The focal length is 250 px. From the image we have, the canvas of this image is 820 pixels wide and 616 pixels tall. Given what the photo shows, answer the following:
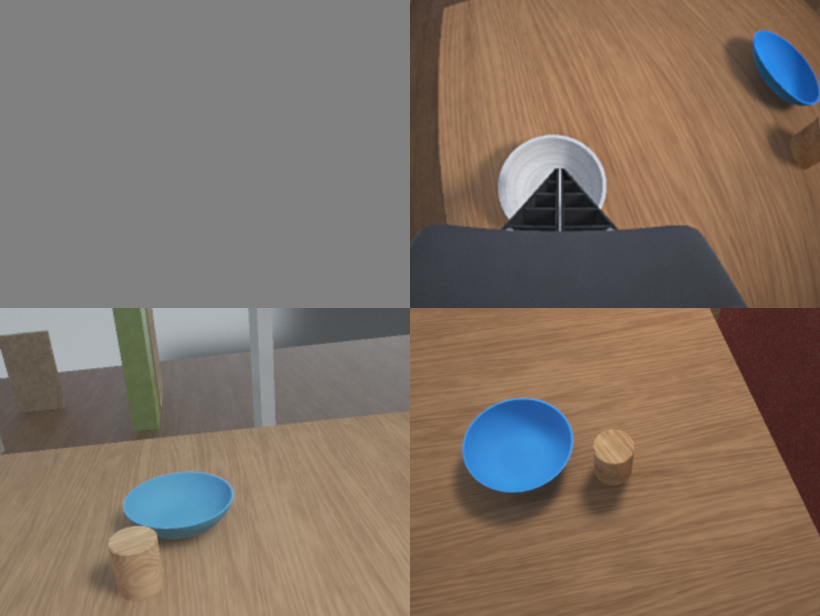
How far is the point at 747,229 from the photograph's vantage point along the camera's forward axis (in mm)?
254

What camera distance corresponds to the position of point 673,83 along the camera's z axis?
0.313 meters

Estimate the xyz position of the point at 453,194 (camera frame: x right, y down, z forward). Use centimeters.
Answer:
(-16.4, 4.6, 21.2)

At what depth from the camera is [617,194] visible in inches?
9.66

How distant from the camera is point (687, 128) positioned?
0.950ft

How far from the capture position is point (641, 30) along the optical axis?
0.346 meters

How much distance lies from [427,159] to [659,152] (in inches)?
43.23

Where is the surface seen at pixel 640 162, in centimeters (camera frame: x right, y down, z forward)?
(2.7, 0.9, 26.3)

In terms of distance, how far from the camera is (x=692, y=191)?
0.260 metres

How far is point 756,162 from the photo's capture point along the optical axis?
29.0cm

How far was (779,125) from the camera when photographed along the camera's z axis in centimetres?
32.4

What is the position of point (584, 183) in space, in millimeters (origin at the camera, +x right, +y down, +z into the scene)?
(-29, 29, 235)

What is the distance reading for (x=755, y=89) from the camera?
34.2 centimetres
